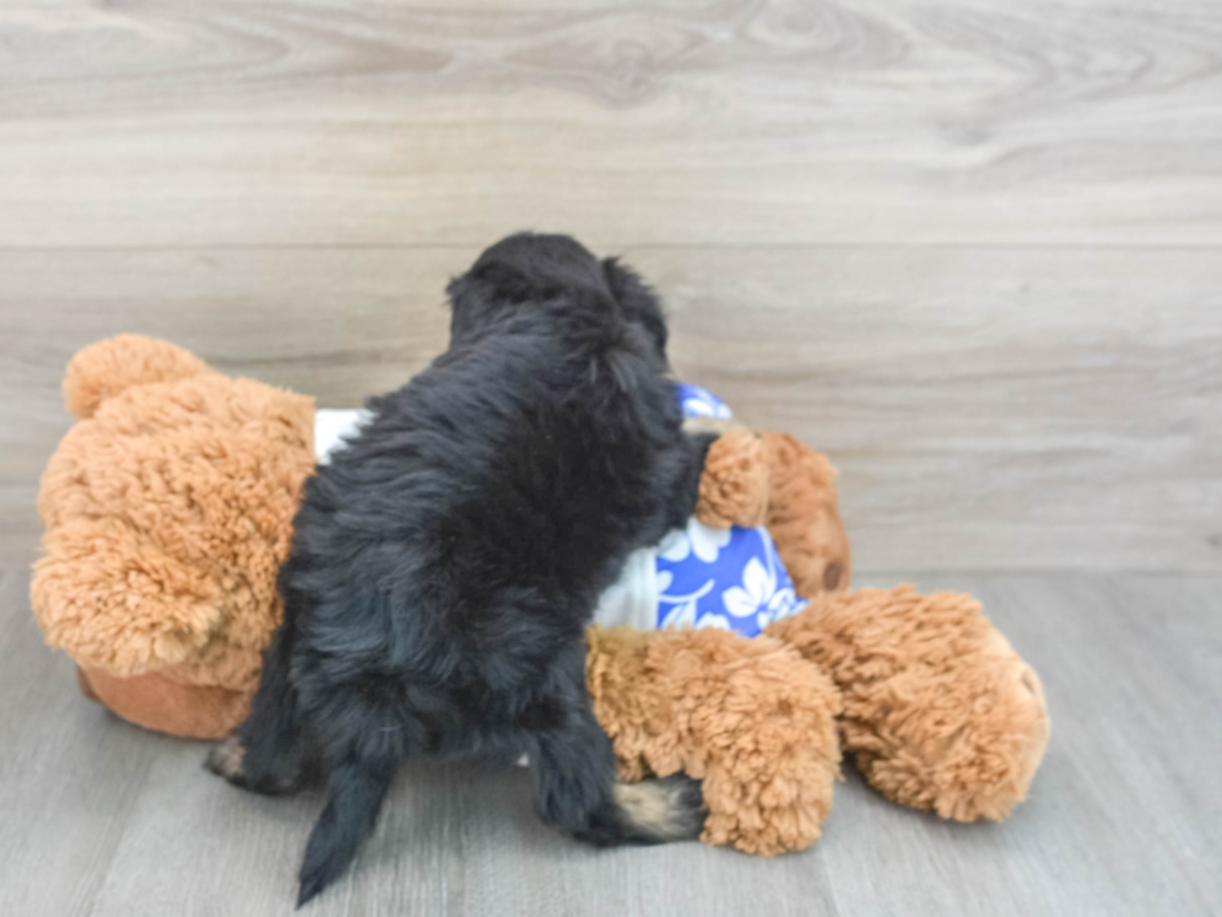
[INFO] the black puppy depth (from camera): 500 millimeters
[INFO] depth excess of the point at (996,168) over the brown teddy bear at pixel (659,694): 113 millimeters
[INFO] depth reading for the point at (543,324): 531 millimeters
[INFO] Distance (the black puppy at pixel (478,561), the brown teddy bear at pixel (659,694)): 112 millimeters
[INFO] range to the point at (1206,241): 687 millimeters
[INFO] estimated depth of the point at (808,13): 637 millimeters
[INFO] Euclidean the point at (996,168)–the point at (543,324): 292 millimeters
